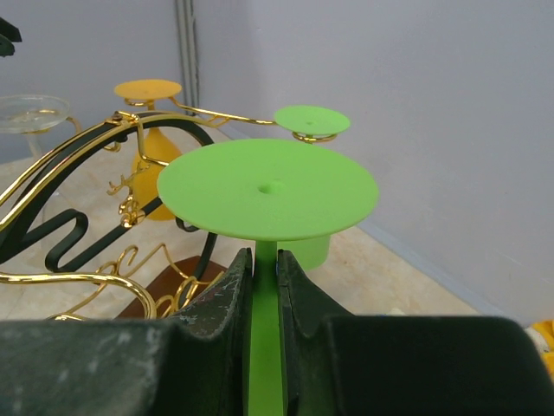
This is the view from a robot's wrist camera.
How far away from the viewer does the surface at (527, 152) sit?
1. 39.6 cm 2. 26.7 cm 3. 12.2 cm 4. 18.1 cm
1.
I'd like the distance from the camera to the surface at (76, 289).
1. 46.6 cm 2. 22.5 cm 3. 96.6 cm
1.
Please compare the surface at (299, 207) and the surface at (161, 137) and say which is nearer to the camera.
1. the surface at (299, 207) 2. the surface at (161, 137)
1.
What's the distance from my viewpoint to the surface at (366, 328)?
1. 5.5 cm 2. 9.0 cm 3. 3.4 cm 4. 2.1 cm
3.
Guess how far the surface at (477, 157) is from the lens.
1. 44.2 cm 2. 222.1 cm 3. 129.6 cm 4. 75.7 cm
1.
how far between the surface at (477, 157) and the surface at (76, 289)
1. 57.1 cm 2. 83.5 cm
1.
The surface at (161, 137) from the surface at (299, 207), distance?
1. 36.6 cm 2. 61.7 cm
1.
